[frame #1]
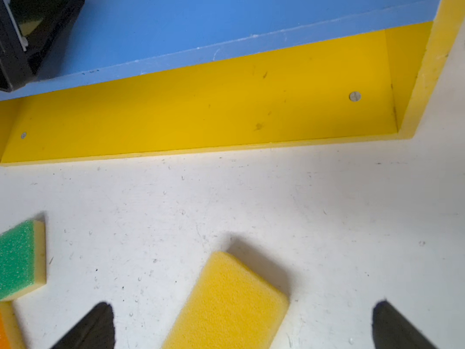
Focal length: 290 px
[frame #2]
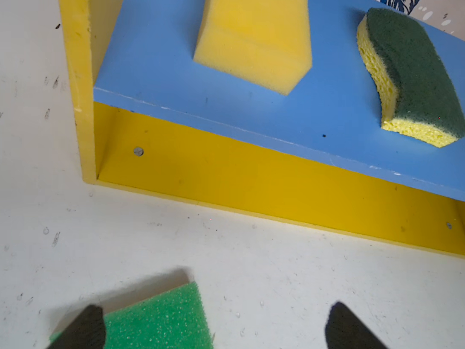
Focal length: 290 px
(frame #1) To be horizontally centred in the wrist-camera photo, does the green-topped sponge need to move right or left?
right
